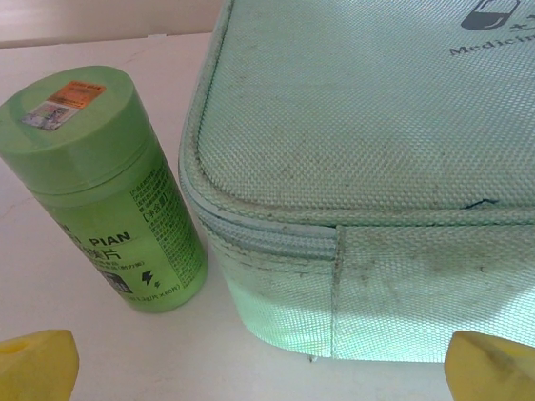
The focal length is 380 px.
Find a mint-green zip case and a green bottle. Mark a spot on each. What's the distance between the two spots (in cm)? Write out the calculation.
Mint-green zip case: pixel (382, 179), depth ≈ 10.3 cm
Green bottle: pixel (106, 189), depth ≈ 12.2 cm
Gap in the image plane ≈ 8.4 cm
Depth gap = 12.2 − 10.3 = 1.9 cm
Straight-line distance = √(gap in the image plane² + depth gap²) = √(8.4² + 1.9²) = 8.6 cm
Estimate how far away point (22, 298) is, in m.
0.21
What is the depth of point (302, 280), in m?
0.11
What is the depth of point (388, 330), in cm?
13.0
